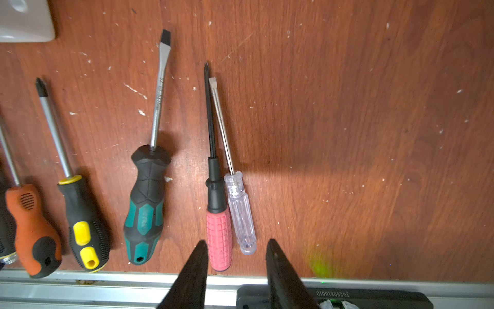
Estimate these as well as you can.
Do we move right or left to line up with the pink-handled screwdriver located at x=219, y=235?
left
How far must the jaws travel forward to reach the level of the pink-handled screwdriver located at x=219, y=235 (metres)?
0.039
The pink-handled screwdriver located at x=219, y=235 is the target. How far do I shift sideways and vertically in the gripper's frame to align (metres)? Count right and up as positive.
-0.014, -0.038
